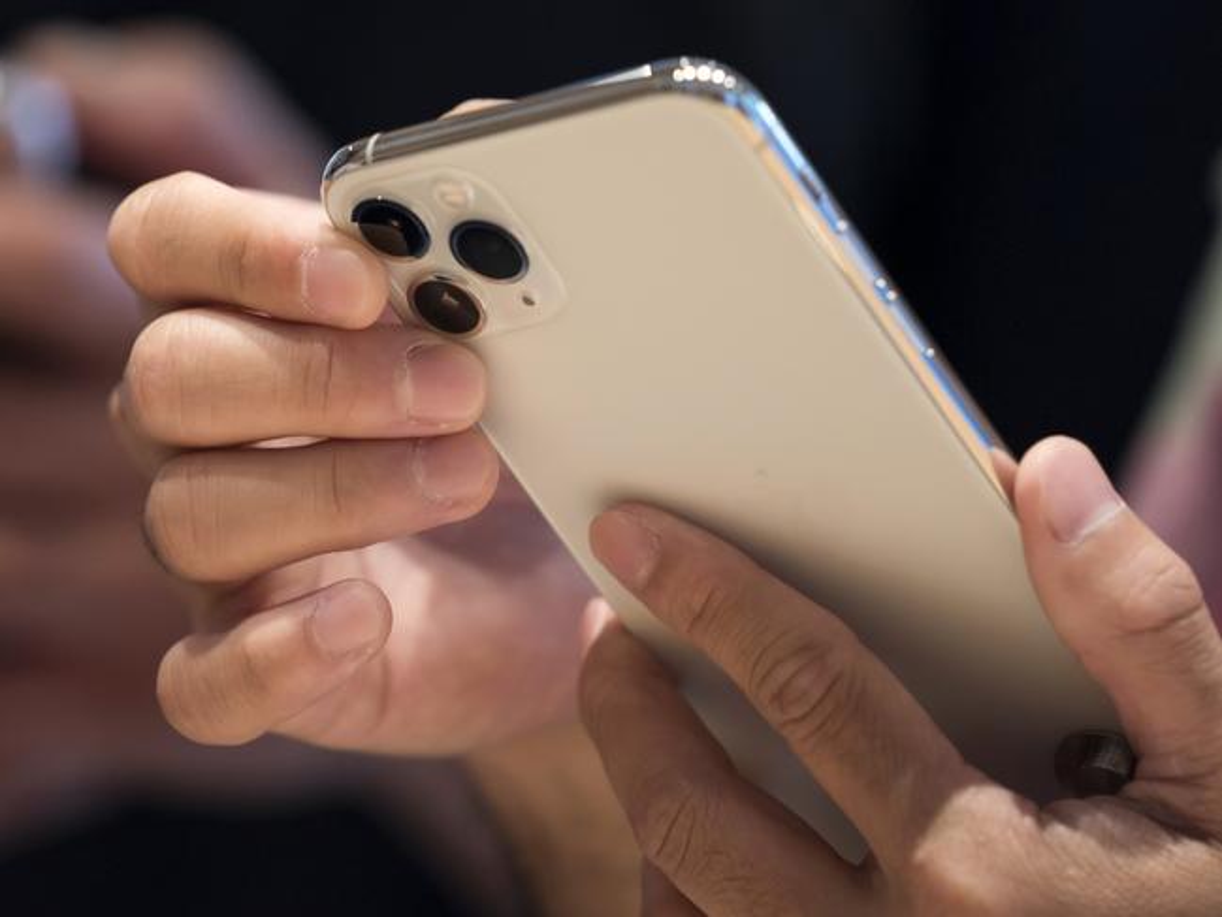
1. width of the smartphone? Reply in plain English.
Probably around 69mm.
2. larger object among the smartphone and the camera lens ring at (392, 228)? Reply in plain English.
I think the smartphone.
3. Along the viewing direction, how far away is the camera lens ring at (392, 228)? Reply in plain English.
It's roughly 341mm from the lens.
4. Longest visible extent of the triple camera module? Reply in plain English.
28mm end to end.
